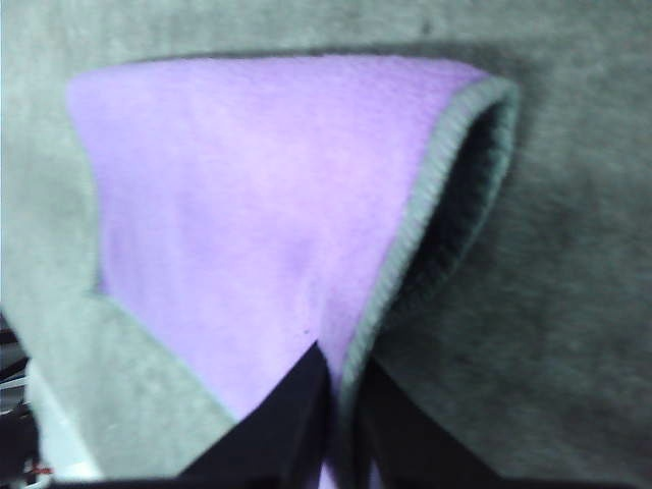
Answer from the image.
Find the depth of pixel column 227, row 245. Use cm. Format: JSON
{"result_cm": 17.2}

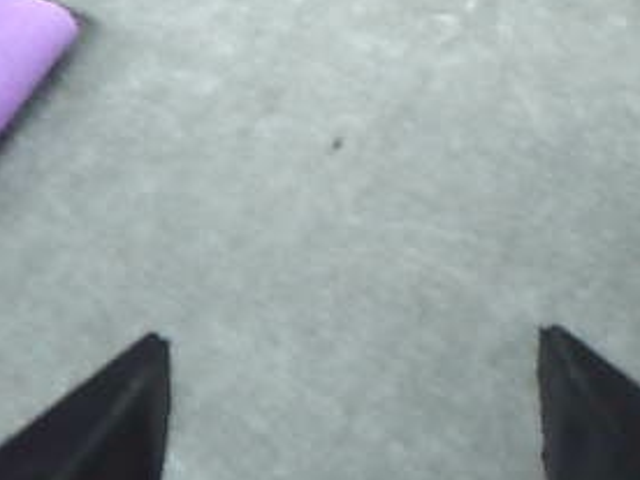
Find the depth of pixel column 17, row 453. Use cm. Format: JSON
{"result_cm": 9.8}

